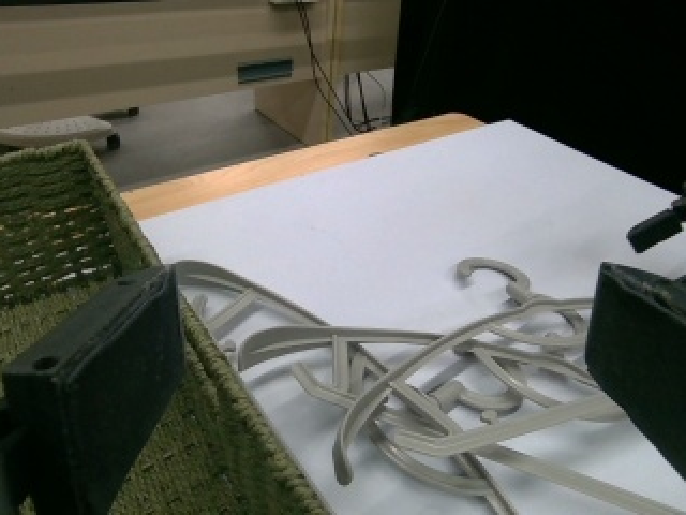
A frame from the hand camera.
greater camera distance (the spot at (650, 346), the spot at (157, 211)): The spot at (157, 211)
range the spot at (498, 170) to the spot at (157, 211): 16.6 inches
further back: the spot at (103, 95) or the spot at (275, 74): The spot at (275, 74)
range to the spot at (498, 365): 13.0 inches
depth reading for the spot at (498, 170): 23.9 inches
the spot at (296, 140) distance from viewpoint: 77.7 inches
